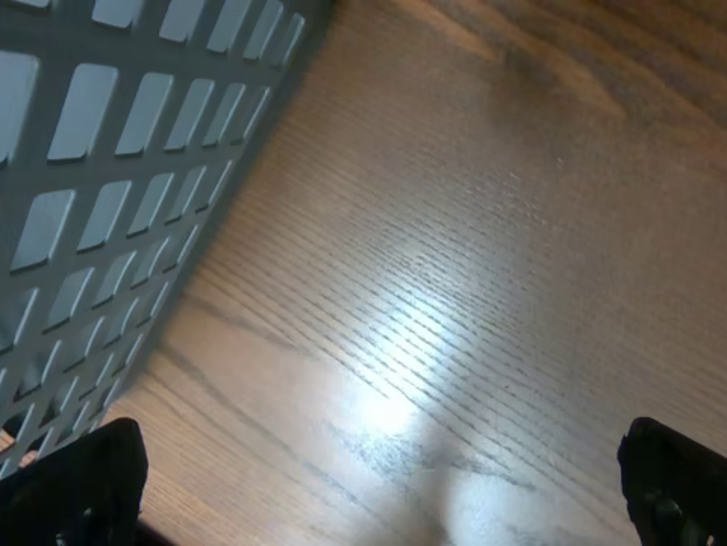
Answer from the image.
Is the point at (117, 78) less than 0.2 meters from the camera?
yep
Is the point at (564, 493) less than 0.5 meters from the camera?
yep
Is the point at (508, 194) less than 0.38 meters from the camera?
yep
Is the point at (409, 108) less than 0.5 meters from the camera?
yep
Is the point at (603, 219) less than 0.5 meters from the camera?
yep
